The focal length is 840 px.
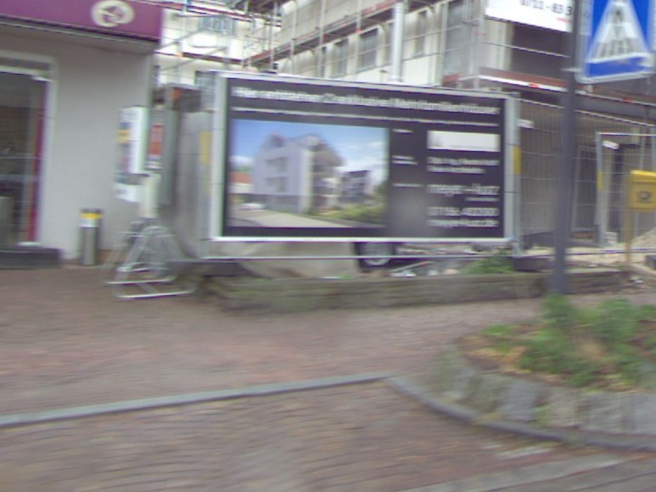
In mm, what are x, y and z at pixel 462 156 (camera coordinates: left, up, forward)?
(-1494, 960, 9271)

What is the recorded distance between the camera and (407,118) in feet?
29.9

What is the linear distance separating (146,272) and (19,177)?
385 cm

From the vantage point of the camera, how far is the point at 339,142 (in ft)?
29.5

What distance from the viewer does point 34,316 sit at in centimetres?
772

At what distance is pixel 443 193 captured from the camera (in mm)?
9216

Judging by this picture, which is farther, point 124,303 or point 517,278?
point 517,278

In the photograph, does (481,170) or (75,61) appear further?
(75,61)

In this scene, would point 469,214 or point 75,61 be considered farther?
point 75,61

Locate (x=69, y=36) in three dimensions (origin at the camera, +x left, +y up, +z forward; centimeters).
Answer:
(327, 263, 1153)

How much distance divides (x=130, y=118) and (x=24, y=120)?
5.00 m

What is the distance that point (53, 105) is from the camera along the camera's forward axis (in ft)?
37.9

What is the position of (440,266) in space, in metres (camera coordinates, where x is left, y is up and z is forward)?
(-1.22, -0.23, 9.05)

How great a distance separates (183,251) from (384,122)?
107 inches

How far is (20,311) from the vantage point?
791cm

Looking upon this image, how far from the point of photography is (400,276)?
8.57m

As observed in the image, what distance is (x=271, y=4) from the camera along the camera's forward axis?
109 feet

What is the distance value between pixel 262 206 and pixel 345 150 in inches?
40.1

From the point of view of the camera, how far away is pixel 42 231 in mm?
11719

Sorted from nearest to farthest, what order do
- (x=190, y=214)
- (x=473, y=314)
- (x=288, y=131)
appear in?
(x=473, y=314) → (x=288, y=131) → (x=190, y=214)

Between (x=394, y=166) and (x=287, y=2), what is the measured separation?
24.0 metres

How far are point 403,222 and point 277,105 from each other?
5.86ft

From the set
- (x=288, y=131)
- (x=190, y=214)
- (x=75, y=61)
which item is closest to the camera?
(x=288, y=131)
